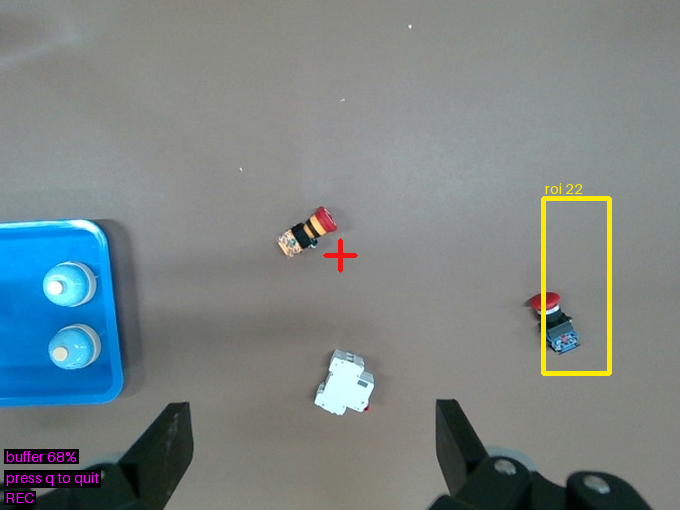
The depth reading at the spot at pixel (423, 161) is 0.559 m.
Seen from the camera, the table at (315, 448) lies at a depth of 0.614 m.
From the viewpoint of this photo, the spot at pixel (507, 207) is 0.560 m away.
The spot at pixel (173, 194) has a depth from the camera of 0.580 m.
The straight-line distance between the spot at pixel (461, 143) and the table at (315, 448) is 0.484 m.
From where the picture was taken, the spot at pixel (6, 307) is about 0.607 m away.
